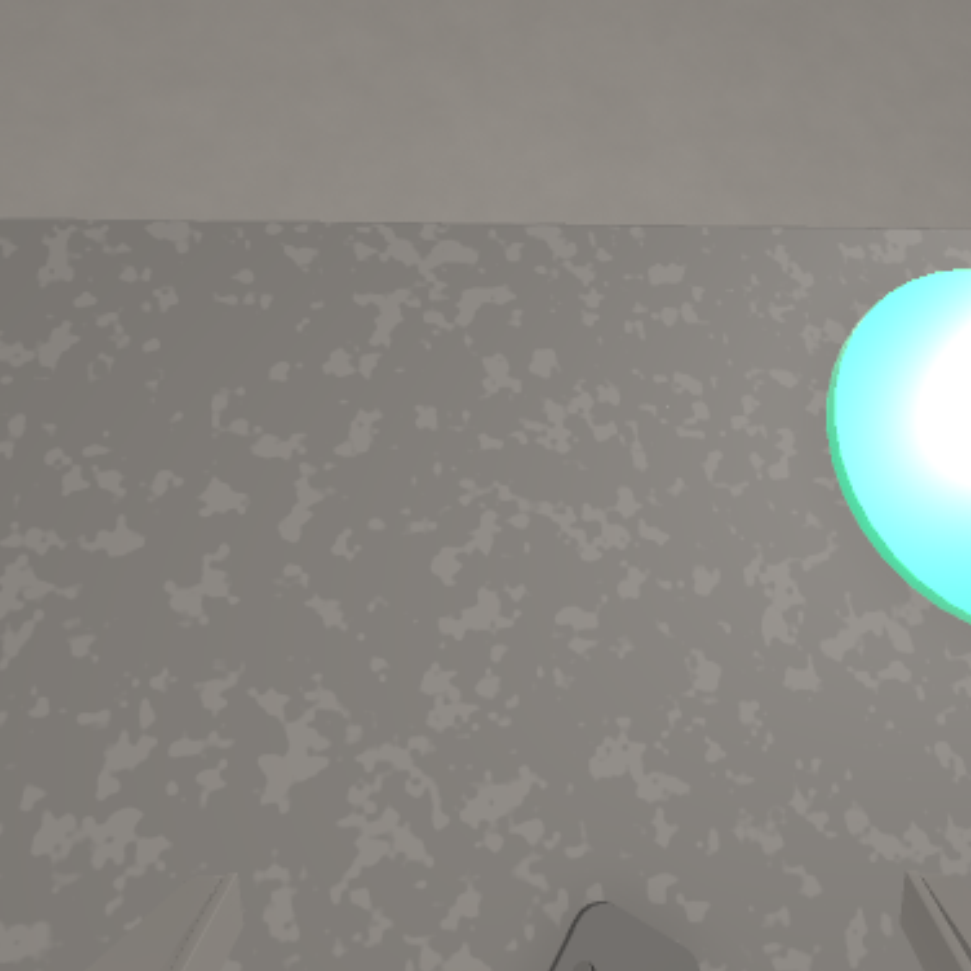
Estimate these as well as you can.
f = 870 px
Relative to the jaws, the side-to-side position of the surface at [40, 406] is 98 millimeters left.
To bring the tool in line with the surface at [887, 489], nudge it right.
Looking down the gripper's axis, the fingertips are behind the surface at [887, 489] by 97 millimeters.
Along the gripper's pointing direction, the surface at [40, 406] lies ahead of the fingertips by 78 millimeters.
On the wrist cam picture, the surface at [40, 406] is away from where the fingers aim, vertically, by 42 millimeters up.
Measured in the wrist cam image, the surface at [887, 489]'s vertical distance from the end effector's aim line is 22 millimeters up.
